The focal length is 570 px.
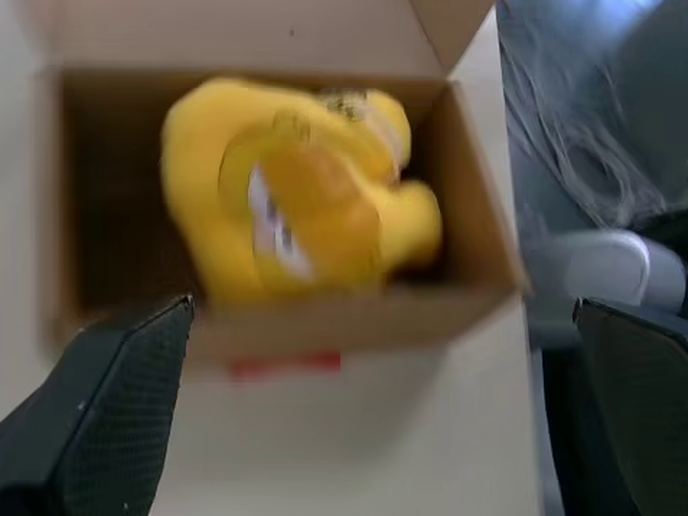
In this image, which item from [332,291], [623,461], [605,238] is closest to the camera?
[623,461]

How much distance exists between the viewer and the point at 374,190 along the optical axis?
0.668 feet

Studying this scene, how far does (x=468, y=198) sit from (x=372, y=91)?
0.06m

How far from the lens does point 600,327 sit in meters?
0.09

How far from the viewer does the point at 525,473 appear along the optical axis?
0.22m

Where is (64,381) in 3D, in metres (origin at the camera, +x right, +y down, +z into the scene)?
(-0.033, 0.015, 0.066)

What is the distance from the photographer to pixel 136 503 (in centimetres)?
7.4

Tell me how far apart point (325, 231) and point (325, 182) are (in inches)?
0.66

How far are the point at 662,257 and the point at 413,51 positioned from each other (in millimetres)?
229

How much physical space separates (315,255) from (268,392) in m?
0.06

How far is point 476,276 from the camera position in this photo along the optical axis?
0.22 metres

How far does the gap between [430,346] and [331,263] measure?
0.07 meters

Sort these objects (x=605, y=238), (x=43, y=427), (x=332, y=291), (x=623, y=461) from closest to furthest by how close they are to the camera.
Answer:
(x=43, y=427) < (x=623, y=461) < (x=332, y=291) < (x=605, y=238)

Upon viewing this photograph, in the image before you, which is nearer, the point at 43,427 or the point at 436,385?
the point at 43,427

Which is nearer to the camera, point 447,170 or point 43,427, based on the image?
point 43,427

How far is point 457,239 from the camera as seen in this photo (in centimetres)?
23.2

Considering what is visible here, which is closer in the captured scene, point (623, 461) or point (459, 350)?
point (623, 461)

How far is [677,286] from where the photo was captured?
0.38 m

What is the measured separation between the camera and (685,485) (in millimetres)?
69

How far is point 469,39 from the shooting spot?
0.856 ft

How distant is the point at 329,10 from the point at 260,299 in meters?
0.17

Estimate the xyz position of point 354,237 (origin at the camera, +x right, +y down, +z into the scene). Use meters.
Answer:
(0.003, -0.007, 0.192)

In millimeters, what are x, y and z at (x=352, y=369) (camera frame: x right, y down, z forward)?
(3, 44, 222)
